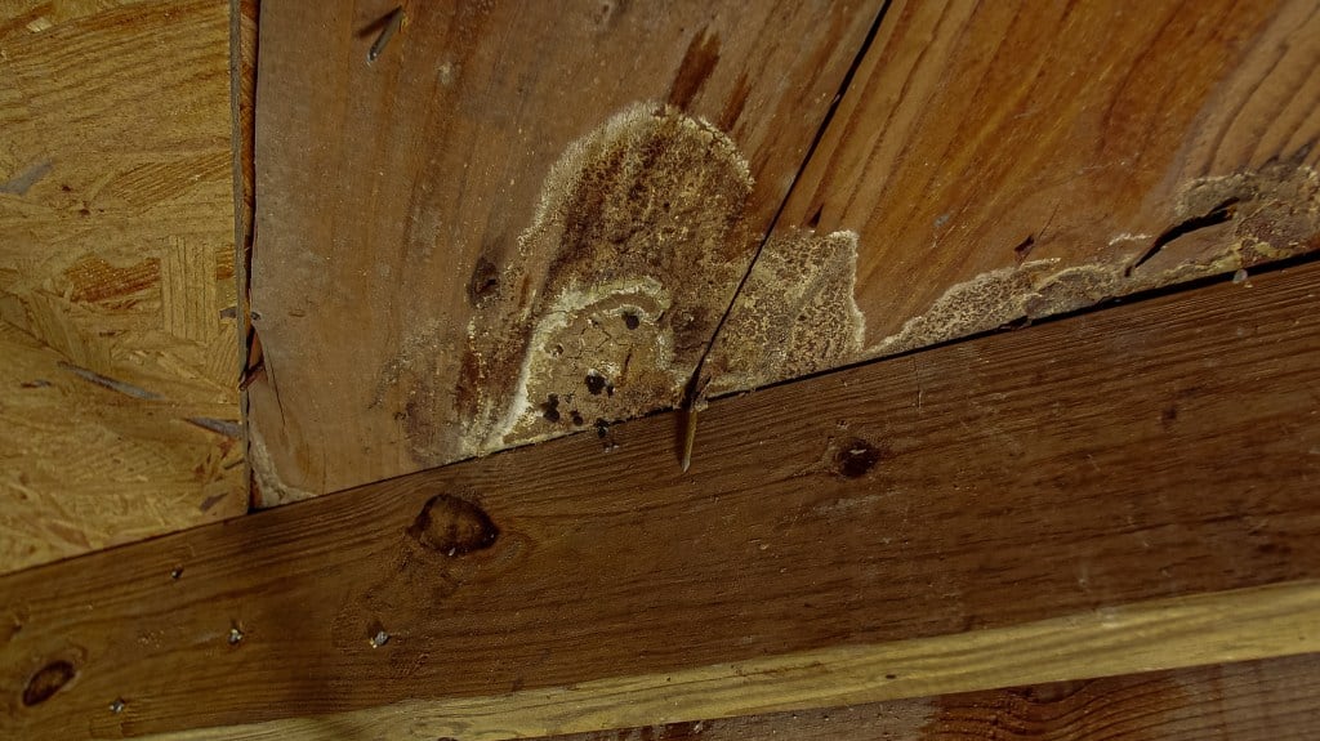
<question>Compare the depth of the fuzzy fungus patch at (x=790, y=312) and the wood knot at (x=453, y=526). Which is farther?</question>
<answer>the wood knot</answer>
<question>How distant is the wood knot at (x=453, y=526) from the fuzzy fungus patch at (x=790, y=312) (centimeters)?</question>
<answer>about 18.5 centimeters</answer>
